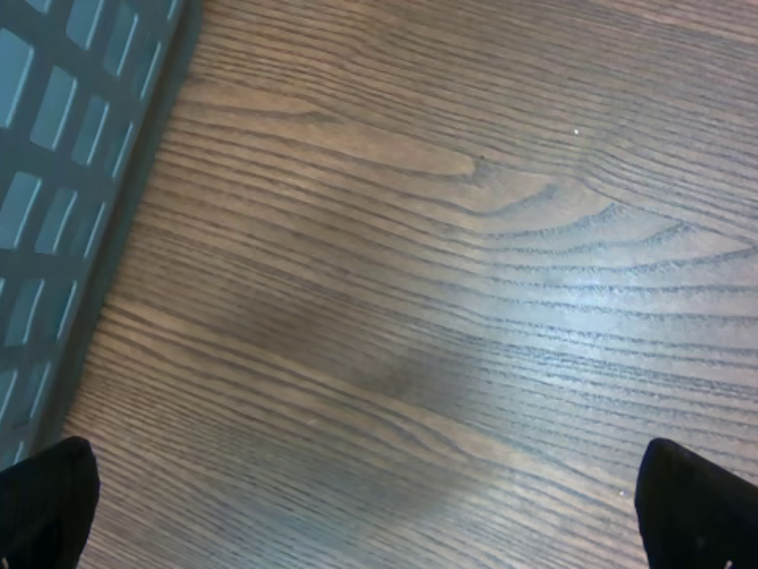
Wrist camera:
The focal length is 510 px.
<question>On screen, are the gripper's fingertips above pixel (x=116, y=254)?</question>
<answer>no</answer>
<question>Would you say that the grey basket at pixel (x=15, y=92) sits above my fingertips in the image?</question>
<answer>yes</answer>
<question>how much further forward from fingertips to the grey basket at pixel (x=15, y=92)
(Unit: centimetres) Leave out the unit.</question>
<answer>8.5</answer>
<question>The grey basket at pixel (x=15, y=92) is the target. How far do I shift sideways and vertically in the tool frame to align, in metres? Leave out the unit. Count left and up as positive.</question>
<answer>[0.099, 0.058]</answer>
